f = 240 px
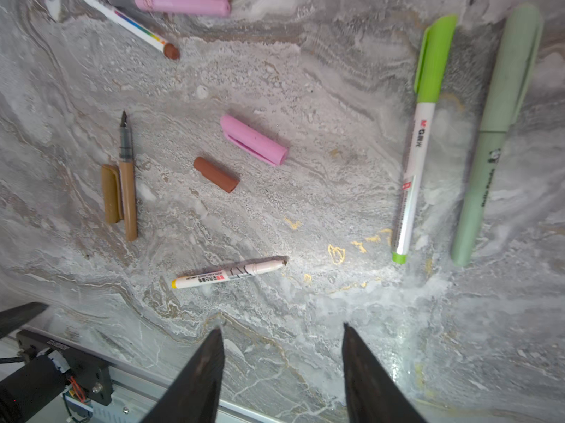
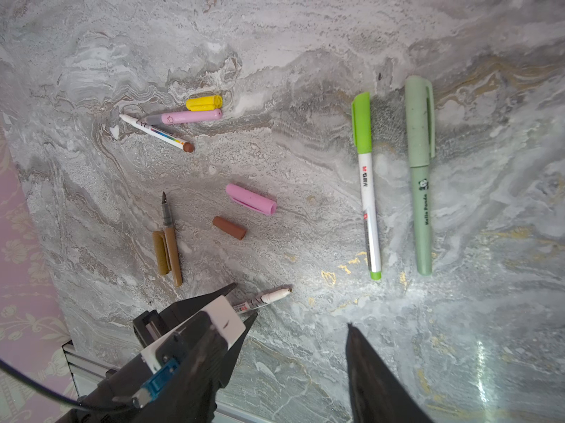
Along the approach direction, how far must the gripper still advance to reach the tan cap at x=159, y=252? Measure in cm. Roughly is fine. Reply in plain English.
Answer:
In the pointing direction, the distance still to close between the jaws and the tan cap at x=159, y=252 is 20 centimeters.
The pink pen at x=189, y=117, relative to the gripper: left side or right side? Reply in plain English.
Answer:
Horizontally, the pink pen at x=189, y=117 is offset from the gripper to the left.
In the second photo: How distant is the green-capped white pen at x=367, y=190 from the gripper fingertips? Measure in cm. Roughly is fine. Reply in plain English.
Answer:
From the fingertips, the distance to the green-capped white pen at x=367, y=190 comes to 13 centimeters.
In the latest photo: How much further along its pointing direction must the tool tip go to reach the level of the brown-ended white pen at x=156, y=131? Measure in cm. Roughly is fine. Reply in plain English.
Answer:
The gripper's remaining advance to be level with the brown-ended white pen at x=156, y=131 is 23 centimeters.
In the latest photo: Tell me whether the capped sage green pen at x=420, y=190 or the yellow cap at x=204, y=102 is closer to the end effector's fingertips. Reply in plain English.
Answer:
For the capped sage green pen at x=420, y=190 versus the yellow cap at x=204, y=102, the item nearer the tool tip is the capped sage green pen.
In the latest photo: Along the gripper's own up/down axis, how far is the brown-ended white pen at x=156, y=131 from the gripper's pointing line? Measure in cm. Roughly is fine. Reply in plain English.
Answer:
The up/down offset of the brown-ended white pen at x=156, y=131 from the tool axis, in the gripper's own frame, is 3 centimeters up.
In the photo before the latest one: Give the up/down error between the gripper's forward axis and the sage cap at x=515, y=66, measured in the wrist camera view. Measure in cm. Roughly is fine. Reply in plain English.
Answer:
The up/down offset of the sage cap at x=515, y=66 from the tool axis, in the gripper's own frame, is 9 centimeters up.
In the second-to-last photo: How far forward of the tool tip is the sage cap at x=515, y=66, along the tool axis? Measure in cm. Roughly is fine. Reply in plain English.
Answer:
Along the gripper's pointing direction, the sage cap at x=515, y=66 lies ahead of the fingertips by 8 centimeters.
